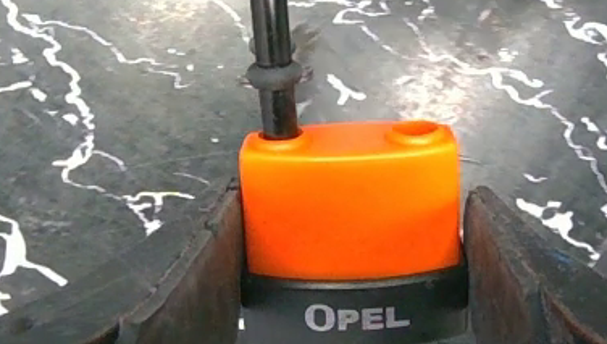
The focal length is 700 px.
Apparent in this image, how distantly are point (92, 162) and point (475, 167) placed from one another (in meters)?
0.151

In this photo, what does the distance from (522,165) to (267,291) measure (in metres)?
0.180

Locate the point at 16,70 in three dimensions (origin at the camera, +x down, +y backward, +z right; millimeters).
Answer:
(-39, -268, -106)

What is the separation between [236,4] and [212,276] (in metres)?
0.180

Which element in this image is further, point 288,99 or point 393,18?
point 393,18

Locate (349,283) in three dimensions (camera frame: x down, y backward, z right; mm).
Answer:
(21, -133, 9)

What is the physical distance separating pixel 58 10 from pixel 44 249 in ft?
0.299

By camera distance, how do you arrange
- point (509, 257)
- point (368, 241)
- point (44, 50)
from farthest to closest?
point (44, 50) > point (368, 241) > point (509, 257)

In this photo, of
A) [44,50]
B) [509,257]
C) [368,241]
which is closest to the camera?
[509,257]

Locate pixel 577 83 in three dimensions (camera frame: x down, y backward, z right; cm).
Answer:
(-3.7, -28.1, 11.5)

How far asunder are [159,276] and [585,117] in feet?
0.776

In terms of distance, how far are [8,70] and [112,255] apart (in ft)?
0.263

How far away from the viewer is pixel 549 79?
0.919 feet

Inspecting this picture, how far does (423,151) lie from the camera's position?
129 millimetres

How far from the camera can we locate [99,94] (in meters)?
0.271

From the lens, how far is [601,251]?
295 mm

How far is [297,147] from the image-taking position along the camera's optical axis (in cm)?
13.1

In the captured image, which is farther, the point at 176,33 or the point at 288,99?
the point at 176,33

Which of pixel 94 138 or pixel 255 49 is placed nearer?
pixel 255 49

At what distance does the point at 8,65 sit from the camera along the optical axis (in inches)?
10.55

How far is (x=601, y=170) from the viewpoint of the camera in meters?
0.288

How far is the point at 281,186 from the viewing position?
130 millimetres

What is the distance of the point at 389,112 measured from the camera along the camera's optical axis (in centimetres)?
27.9
